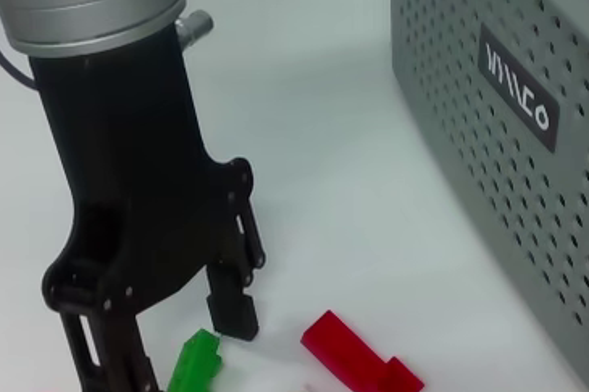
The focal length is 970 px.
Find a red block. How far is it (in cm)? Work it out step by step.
Pixel: (386, 384)
Edge pixels: (346, 383), (371, 350)
Span in the image = √((371 - 346)² + (383 - 350)²) = 41 px
True span ≈ 1.7 cm
Distance from the camera = focal length × true span / span in the image = 970 × 1.7 / 41 = 40.2 cm
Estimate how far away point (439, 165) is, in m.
0.464
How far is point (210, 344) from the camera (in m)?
0.383
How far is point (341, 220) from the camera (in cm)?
44.4
